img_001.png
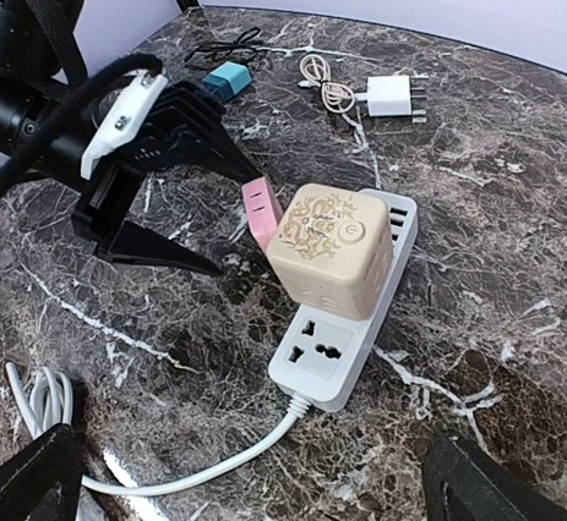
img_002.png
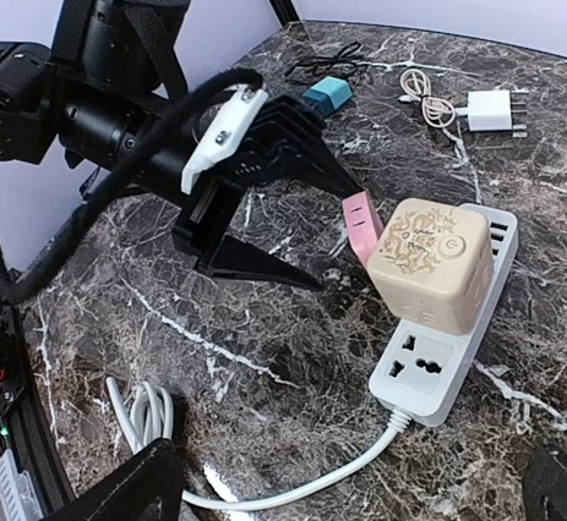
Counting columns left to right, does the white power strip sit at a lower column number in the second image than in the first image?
No.
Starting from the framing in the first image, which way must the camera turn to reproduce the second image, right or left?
Left.
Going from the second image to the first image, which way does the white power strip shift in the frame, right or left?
Left.
